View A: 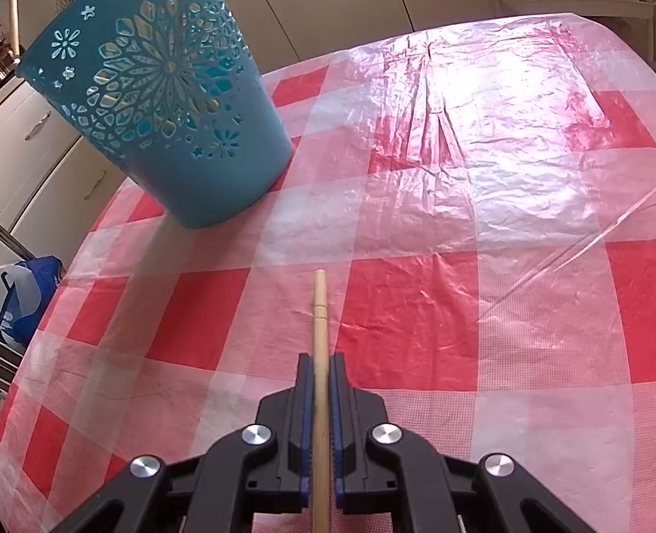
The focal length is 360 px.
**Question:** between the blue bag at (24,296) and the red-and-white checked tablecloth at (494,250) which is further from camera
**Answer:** The blue bag

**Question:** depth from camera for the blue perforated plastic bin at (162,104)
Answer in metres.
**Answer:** About 0.150 m

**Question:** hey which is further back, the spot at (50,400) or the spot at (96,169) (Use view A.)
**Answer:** The spot at (96,169)

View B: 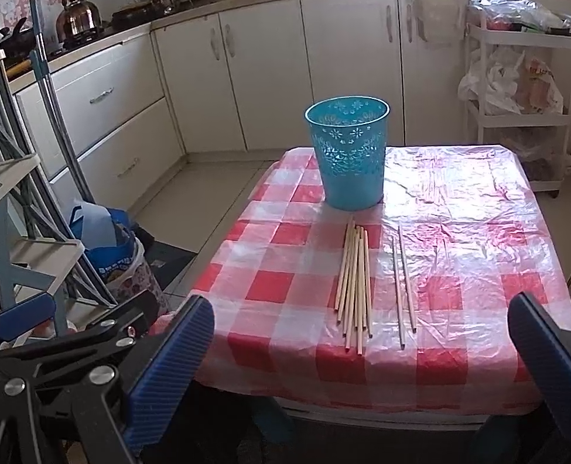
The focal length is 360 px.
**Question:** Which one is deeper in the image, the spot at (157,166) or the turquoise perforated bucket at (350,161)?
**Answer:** The spot at (157,166)

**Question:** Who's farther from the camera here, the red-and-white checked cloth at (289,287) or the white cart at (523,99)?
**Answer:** The white cart

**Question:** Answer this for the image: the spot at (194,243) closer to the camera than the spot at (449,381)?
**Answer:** No

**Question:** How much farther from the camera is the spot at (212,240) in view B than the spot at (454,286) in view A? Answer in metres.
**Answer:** 1.216 m

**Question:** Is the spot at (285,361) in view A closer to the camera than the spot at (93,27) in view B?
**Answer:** Yes

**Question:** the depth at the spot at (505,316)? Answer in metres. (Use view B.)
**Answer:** About 0.357 m

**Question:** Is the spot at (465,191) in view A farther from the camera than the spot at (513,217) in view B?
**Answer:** No

